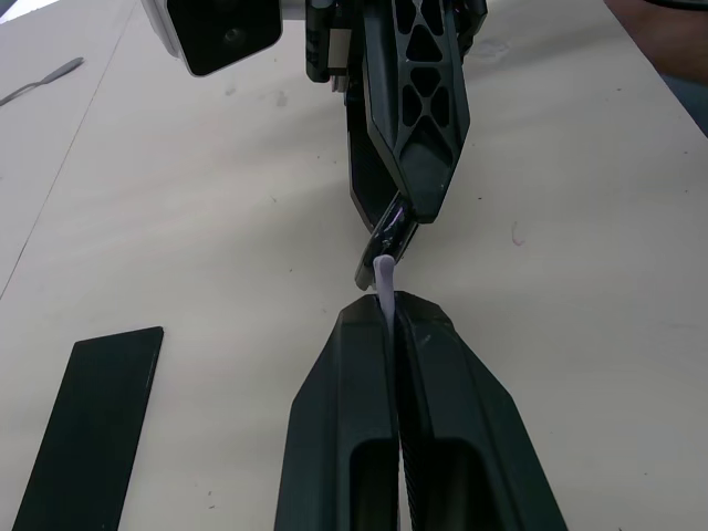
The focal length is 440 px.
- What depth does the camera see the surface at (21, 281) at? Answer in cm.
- Estimated at 29.8 cm.
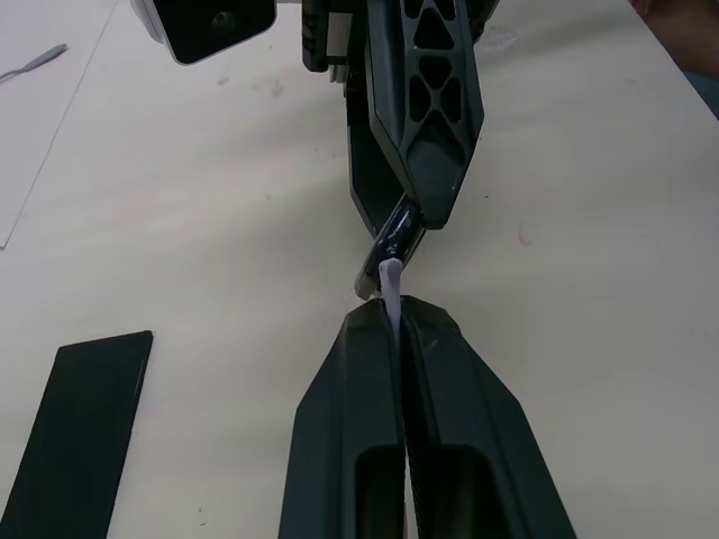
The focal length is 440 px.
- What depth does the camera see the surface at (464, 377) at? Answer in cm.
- Estimated at 6.8 cm.
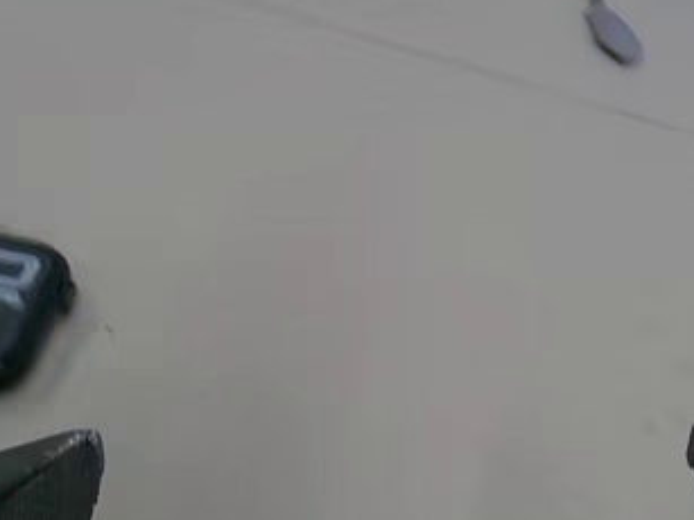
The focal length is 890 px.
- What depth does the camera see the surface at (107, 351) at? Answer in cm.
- Estimated at 17.8 cm.
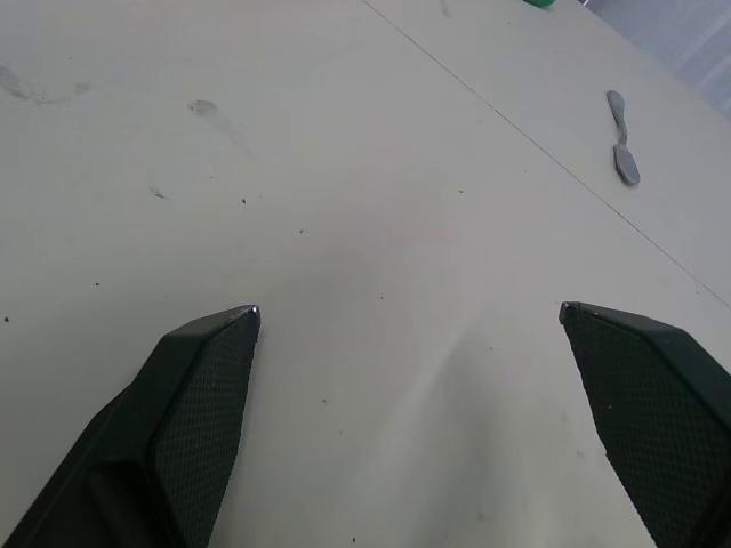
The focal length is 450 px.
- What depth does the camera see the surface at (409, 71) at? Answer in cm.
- Estimated at 22.6 cm.
